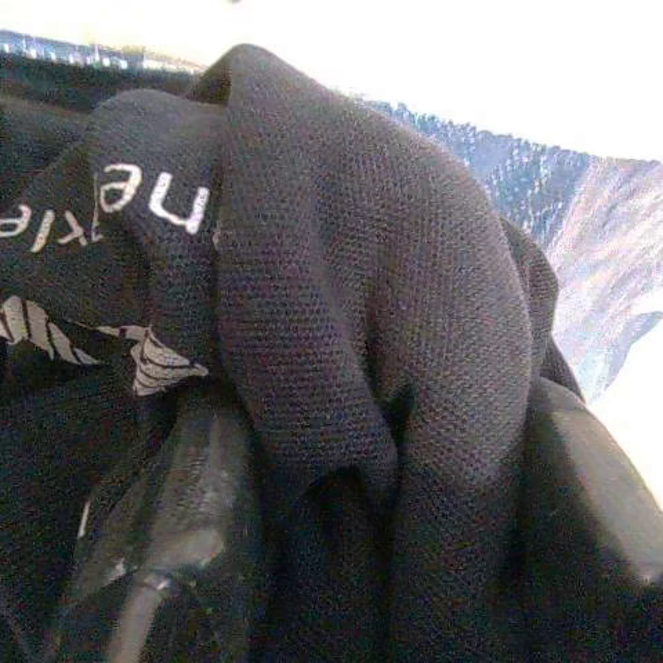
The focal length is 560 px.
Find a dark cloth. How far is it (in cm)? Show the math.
Pixel: (346, 282)
Endpoints: (101, 105), (506, 577)
Span in pixels = √((506 - 101)² + (577 - 105)²) = 622 px
Real span ≈ 8.4 cm
Distance from the camera = focal length · real span / span in pixels = 560 · 8.4 / 622 = 7.6 cm
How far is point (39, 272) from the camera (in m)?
0.087
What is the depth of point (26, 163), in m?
0.114
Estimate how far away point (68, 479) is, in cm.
9.7
